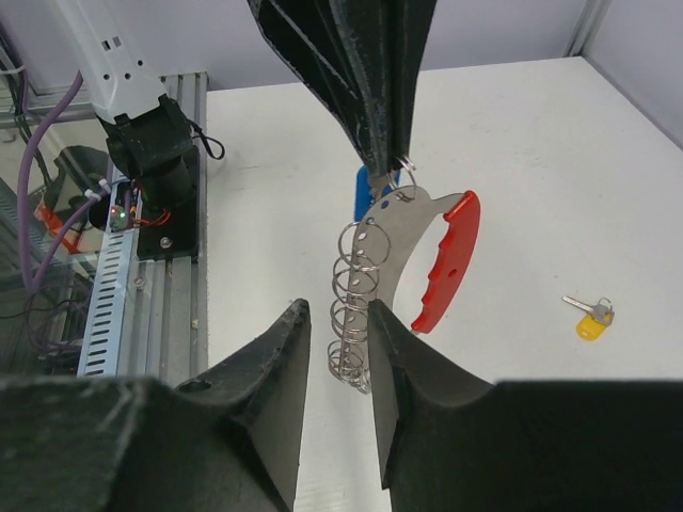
sideways offset of the key at (x=601, y=312) from fingertips (centimeters; use signs: + is left): -28.1
the key at (x=601, y=312) distance along gripper axis (centimeters): 15.9
